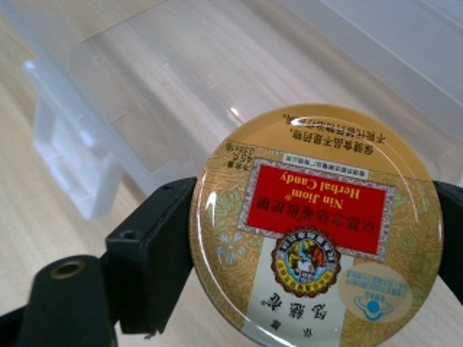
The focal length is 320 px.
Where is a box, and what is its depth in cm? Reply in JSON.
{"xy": [154, 74], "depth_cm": 27.6}
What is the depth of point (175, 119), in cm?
25.8
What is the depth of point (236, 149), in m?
0.084
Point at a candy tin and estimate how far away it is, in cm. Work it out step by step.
Pixel: (316, 242)
Endpoints: (191, 225), (440, 225)
Size in pixels = 440 - 191 = 249 px
Physical size ≈ 6.3 cm
Distance from the camera = focal length · physical size / size in pixels = 320 · 6.3 / 249 = 8.1 cm
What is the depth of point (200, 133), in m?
0.253
